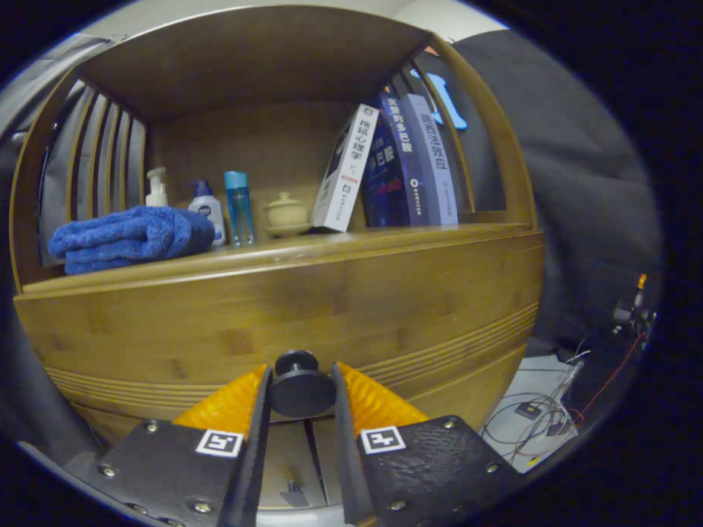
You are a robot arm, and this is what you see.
**Question:** I'd like the distance from the camera to the blue bottle at x=238, y=207. Give it in inches. Leave out the unit.
**Answer:** 15.0

**Question:** I'd like the distance from the camera to the point at x=373, y=217. Give it in inches. Leave out the unit.
**Answer:** 18.8

**Question:** I'd like the distance from the camera to the countertop at x=297, y=250. Give it in inches. Leave out the unit.
**Answer:** 5.9

**Question:** I'd like the distance from the camera to the round black knob at x=299, y=384. Give it in inches. Leave out the unit.
**Answer:** 4.5

**Question:** I'd like the distance from the camera to the small lidded jar at x=286, y=214. Give it in inches. Leave out the unit.
**Answer:** 14.8

**Question:** I'd like the distance from the camera to the pump bottle at x=157, y=189. Give it in inches. Leave out the unit.
**Answer:** 13.2

**Question:** The folded blue towel at x=129, y=237 is how far from the camera (inches)? Leave out the unit.
**Answer:** 6.1

